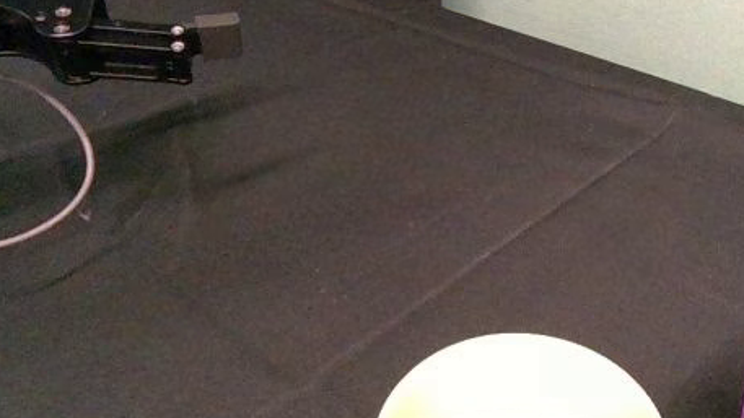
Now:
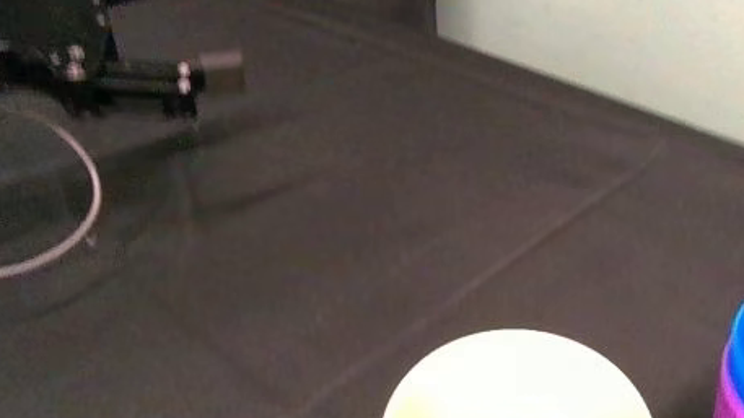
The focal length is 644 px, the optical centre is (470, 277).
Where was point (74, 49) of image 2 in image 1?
[60, 8]
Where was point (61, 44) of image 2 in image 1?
[46, 3]
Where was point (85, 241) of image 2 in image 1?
[80, 215]
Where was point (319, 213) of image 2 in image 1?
[322, 186]
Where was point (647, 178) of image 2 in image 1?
[662, 146]
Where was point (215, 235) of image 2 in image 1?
[215, 208]
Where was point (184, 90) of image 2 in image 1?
[178, 48]
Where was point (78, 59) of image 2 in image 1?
[65, 16]
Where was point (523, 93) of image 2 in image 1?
[531, 63]
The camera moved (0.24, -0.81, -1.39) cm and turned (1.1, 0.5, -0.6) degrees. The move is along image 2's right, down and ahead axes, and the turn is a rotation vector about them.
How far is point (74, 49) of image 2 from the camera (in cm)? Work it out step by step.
Match in image 1: (60, 8)
Lens distortion: small
Corrected for the turn = (60, 8) rotated by (-1.1, -0.5, 0.6) degrees = (58, 17)
Shift in y = 17 - 49 = -32 px
Pixels from centre = 17 - 277 = -260 px
Depth = (focal length × move down - pixels from centre × move ahead) / shift = (644 × (-0.81) - (-260) × (-1.39)) / (-32) = (-521.64 - 361.4) / (-32) = -883.04 / (-32) = 27.6 cm
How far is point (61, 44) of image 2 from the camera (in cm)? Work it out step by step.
Match in image 1: (46, 3)
Lens distortion: small
Corrected for the turn = (46, 3) rotated by (-1.1, -0.5, 0.6) degrees = (44, 12)
Shift in y = 12 - 44 = -32 px
Pixels from centre = 12 - 277 = -265 px
Depth = (focal length × move down - pixels from centre × move ahead) / shift = (644 × (-0.81) - (-265) × (-1.39)) / (-32) = (-521.64 - 368.35) / (-32) = -889.99 / (-32) = 27.8 cm
